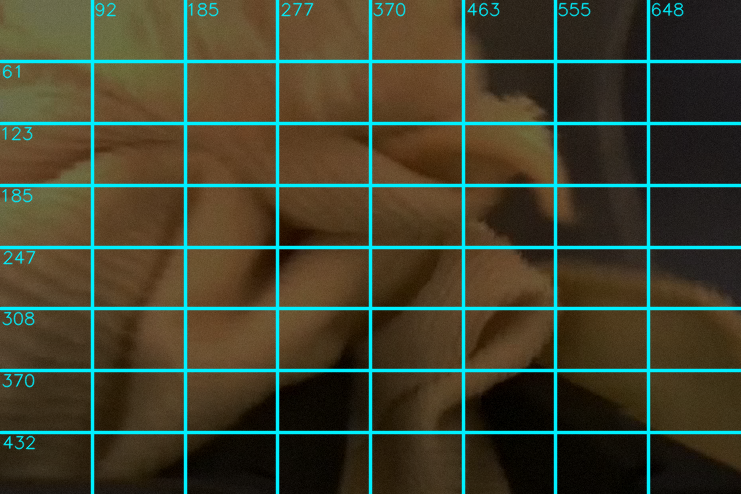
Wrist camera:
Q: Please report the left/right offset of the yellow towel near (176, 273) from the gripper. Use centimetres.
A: left: 3.9 centimeters
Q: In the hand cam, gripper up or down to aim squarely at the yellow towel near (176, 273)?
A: up
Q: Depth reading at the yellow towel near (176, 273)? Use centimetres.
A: 7.8 centimeters
